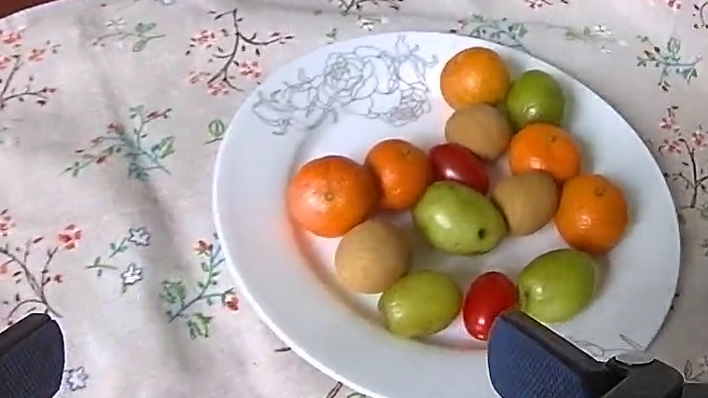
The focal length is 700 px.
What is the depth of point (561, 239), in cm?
28.0
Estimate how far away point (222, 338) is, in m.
0.260
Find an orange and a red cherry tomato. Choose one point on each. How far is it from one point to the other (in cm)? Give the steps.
Orange: pixel (594, 209), depth ≈ 26.6 cm
Red cherry tomato: pixel (491, 293), depth ≈ 24.9 cm
Gap in the image plane ≈ 5.8 cm
Depth gap = 26.6 − 24.9 = 1.7 cm
Distance = √(gap in the image plane² + depth gap²) = √(5.8² + 1.7²) = 6.0 cm
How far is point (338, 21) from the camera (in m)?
0.369
